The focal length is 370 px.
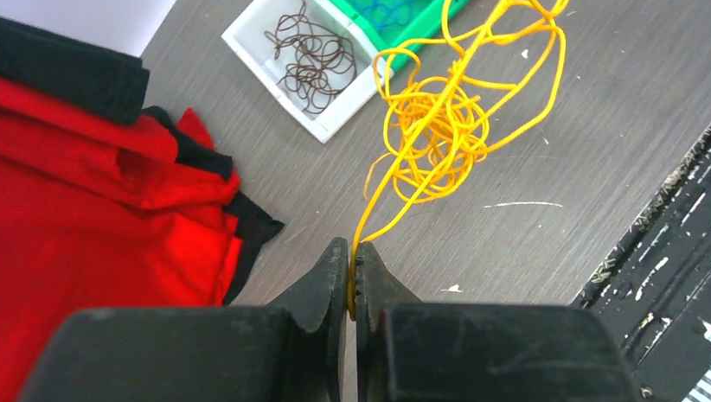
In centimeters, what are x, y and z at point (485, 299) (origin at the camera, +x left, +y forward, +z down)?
(-14.1, 40.5, 10.7)

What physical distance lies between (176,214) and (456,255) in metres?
0.318

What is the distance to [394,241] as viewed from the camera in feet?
1.451

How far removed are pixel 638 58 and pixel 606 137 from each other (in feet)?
0.301

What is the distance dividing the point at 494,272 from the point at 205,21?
553 mm

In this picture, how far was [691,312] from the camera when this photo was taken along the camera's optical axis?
0.347 m

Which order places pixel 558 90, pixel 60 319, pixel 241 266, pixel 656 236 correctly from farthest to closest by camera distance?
pixel 241 266
pixel 558 90
pixel 656 236
pixel 60 319

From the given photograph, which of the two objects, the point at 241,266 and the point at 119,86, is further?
the point at 241,266

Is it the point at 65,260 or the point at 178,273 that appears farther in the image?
the point at 178,273

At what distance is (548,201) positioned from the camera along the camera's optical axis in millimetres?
399

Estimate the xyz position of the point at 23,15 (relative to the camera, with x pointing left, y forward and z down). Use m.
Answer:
(0.431, 0.482, -0.241)

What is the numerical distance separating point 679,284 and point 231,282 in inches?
19.25

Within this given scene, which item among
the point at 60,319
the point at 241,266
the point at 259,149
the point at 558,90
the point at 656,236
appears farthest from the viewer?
the point at 259,149

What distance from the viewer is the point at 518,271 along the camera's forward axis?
1.309 ft

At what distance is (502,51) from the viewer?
0.435 metres

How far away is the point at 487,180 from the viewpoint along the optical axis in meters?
0.421

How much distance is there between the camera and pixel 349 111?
446mm

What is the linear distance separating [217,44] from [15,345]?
454 millimetres

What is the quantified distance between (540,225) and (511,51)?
0.203 m

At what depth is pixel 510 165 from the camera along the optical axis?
41.6cm

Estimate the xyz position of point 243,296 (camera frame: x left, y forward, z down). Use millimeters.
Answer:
(147, 491, 126)

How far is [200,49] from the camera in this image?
1.875 feet

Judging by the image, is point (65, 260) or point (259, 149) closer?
point (65, 260)
